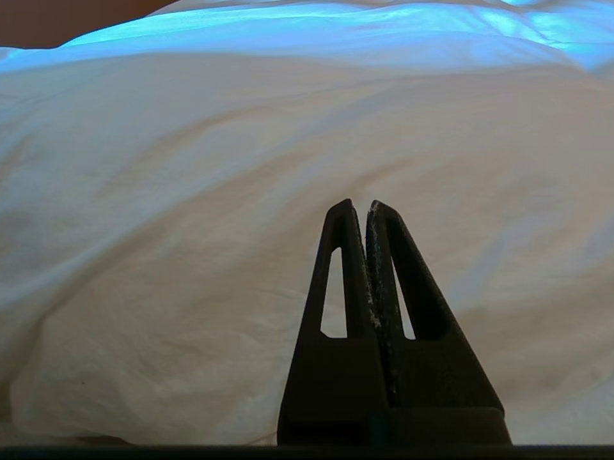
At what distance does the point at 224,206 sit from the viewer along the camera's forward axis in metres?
0.353

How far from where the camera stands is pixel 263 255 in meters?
0.345

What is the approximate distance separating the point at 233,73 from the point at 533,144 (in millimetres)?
320

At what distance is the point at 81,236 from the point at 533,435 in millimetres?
398

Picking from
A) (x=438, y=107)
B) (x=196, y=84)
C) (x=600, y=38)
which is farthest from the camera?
(x=600, y=38)

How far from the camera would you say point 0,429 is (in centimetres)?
54.7

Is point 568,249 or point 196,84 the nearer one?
point 568,249

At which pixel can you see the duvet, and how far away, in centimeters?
[180,191], 36.6 centimeters

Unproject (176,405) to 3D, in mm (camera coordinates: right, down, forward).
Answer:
(-118, 159, 379)

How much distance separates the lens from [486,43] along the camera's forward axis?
62.0 cm

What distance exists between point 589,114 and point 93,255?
1.573ft

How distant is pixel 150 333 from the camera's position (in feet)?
1.206

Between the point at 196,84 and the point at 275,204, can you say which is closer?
the point at 275,204

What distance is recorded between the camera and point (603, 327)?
28.2 cm

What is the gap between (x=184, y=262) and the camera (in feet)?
1.155

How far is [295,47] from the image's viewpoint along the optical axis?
1.827 feet

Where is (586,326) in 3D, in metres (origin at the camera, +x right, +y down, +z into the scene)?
(0.204, 0.071, 0.283)

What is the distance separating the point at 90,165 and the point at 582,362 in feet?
1.481
